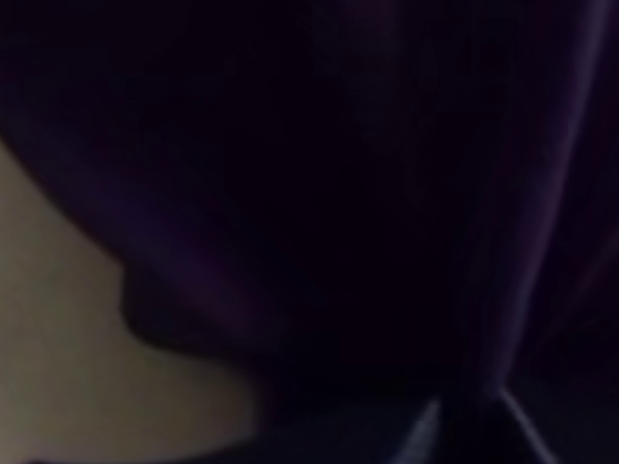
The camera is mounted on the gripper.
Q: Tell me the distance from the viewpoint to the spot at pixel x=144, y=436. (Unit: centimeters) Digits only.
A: 11.5
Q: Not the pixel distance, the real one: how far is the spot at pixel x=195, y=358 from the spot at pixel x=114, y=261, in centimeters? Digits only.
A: 2.6
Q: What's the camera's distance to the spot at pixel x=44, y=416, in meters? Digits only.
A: 0.116
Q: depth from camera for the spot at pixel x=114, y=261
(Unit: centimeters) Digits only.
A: 12.4
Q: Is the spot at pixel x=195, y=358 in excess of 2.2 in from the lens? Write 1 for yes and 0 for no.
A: 1
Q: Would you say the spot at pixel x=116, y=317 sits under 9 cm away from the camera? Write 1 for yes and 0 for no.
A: 0
